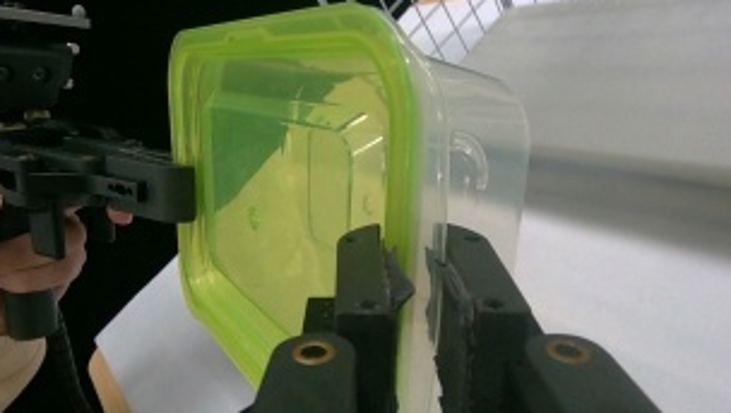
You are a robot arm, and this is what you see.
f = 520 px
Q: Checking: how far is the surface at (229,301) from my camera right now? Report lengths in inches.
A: Close to 9.1 inches.
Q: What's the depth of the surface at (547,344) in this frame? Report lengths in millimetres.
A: It's 71 millimetres away.
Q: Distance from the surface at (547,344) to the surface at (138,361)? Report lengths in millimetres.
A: roughly 423 millimetres
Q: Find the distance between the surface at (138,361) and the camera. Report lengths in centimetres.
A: The camera is 42.0 centimetres from the surface at (138,361).
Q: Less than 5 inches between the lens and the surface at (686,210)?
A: No
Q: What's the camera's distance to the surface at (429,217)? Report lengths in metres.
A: 0.097 metres, roughly.
